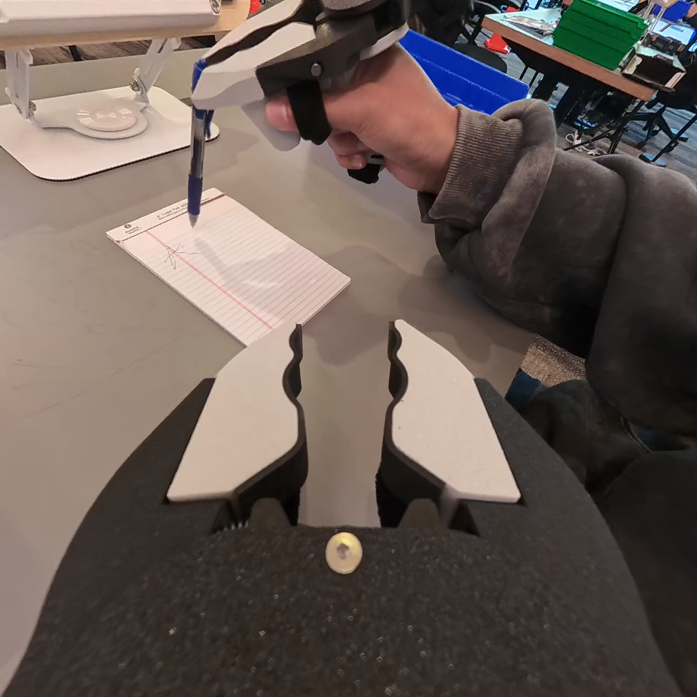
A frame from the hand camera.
Question: Tell me by how much point column 649, row 132 is farther from the camera than point column 528, row 342. No need to be exact. Tell me briefly.
Answer: Just about 271 cm.

Question: Point column 163, row 449 vs point column 3, row 136: is the first one nearer the camera?
Answer: yes

Question: depth of point column 6, row 555
No need to be exact. Tell me briefly.
Answer: The camera is 16 cm from point column 6, row 555.

Question: How far do you reckon point column 3, row 136 is from point column 649, row 132? No need to be exact. Tell me briefly.
Answer: Close to 483 cm.

Question: please estimate depth for point column 696, row 429
No need to be exact. Tell me briefly.
Answer: Maybe 25 cm.

